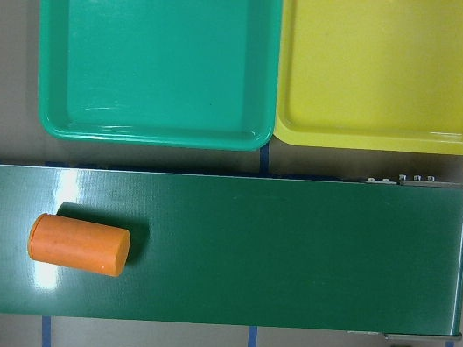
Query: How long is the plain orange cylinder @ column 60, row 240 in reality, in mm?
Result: Around 91 millimetres
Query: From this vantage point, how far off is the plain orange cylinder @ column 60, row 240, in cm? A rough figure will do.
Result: Around 38 centimetres
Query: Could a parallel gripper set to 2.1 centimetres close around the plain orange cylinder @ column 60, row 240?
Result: No
